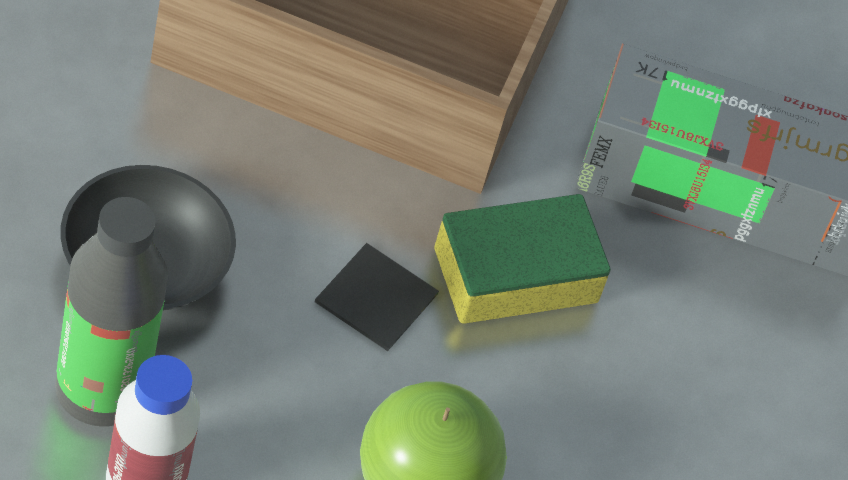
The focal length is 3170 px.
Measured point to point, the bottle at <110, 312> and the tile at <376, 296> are 0.7 feet apart.
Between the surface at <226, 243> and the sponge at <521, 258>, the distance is 0.6 feet.
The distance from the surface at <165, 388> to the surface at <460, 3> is 1.4 feet.
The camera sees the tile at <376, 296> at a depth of 6.2 feet.
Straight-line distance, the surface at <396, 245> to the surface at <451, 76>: 0.4 feet.
